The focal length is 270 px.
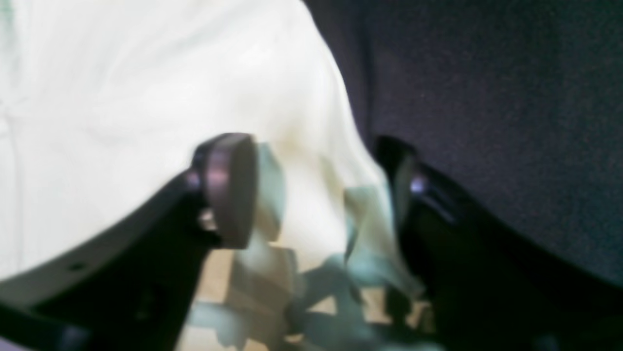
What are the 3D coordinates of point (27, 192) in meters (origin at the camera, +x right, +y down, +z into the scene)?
(-0.138, 0.008, 0.127)

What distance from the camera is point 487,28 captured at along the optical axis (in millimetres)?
102

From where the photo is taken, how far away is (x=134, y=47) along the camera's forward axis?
0.116 metres

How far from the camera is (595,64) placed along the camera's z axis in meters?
0.096

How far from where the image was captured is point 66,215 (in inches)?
4.95

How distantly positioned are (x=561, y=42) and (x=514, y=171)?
50 millimetres

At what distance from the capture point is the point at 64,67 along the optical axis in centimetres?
12.4

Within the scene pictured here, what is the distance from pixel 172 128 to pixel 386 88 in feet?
0.305

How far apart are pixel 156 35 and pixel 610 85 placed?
0.587ft

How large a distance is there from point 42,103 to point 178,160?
77mm

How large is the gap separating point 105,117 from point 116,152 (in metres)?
0.017

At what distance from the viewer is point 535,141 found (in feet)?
0.329

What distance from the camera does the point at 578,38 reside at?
96 millimetres

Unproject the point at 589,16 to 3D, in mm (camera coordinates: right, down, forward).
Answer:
(102, -59, 96)

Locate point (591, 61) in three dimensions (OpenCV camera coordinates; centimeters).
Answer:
(10.3, -4.2, 9.6)

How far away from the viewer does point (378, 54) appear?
110mm

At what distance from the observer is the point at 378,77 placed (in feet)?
0.362

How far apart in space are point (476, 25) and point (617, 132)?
64 millimetres
